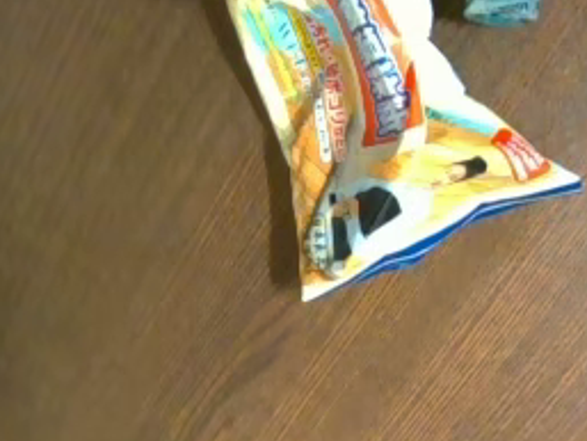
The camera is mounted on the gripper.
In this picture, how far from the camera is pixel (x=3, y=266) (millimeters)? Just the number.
427

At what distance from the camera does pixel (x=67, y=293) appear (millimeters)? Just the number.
420

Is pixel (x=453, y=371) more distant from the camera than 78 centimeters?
no

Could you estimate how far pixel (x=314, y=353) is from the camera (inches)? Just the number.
15.6

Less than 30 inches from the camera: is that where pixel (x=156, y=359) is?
yes

